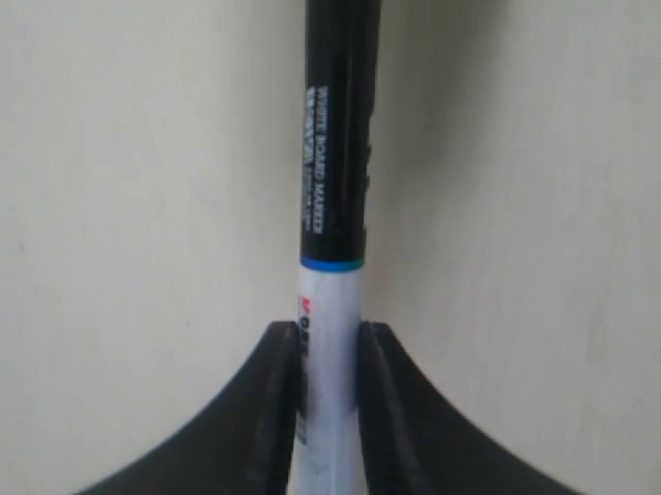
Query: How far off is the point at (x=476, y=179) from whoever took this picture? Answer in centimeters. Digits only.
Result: 12.6
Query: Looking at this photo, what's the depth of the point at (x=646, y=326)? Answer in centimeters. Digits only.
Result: 11.5
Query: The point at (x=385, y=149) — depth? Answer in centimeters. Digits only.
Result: 13.5
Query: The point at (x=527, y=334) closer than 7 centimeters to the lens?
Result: No
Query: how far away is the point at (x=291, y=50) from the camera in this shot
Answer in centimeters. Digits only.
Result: 14.2
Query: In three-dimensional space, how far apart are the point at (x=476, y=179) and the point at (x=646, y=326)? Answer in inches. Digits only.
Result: 2.0
